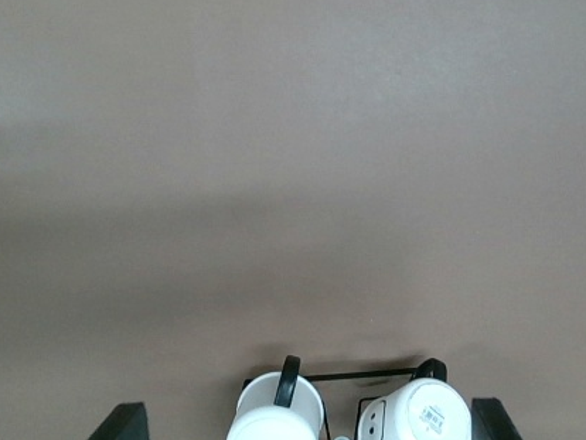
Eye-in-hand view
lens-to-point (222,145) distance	0.618 m
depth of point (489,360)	0.643 m
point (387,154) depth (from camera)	0.606 m
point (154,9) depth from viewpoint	0.594 m
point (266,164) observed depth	0.618 m
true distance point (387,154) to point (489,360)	0.278 m
